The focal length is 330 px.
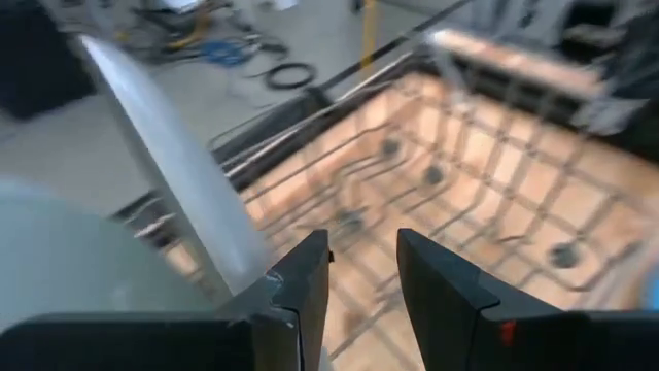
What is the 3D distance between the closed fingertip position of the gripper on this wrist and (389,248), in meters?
0.285

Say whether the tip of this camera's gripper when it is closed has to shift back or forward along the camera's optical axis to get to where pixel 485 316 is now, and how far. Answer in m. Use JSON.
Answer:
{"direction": "back", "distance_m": 0.051}

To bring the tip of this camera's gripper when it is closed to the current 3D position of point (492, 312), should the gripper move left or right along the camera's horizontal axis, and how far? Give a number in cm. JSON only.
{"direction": "right", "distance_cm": 1.8}

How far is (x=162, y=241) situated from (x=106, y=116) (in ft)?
6.156

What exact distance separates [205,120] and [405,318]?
5.723ft

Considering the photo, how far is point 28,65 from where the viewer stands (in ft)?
5.749

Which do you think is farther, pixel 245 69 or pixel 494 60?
pixel 245 69

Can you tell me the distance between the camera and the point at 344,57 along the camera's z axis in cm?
216.0

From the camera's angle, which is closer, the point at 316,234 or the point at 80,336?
the point at 80,336

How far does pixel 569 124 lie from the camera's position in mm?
497

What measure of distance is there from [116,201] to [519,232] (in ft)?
5.271

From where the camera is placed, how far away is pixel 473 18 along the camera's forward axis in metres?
2.450

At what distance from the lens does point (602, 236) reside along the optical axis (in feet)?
1.265

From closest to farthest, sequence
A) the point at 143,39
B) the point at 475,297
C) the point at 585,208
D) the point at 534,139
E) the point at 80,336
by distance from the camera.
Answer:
the point at 80,336, the point at 475,297, the point at 585,208, the point at 534,139, the point at 143,39

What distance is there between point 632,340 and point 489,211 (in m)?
0.413

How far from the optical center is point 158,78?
6.891 ft

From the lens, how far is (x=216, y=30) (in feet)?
8.206

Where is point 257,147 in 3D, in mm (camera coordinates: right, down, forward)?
(-108, -59, 485)

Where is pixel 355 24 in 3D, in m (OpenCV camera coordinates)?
(0.174, -1.214, 2.453)

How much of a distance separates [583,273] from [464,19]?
2.579 meters

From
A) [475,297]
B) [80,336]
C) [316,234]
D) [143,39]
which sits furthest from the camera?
[143,39]

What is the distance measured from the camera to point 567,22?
32.8 cm

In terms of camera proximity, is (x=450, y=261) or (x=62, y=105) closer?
(x=450, y=261)

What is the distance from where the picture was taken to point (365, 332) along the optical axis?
32.4 cm

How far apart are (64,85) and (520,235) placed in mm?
2426

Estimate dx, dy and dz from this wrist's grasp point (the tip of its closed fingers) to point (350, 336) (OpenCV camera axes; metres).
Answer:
(0.008, 0.124, 0.213)

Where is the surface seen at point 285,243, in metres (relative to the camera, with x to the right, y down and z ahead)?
(-0.055, 0.065, 0.393)
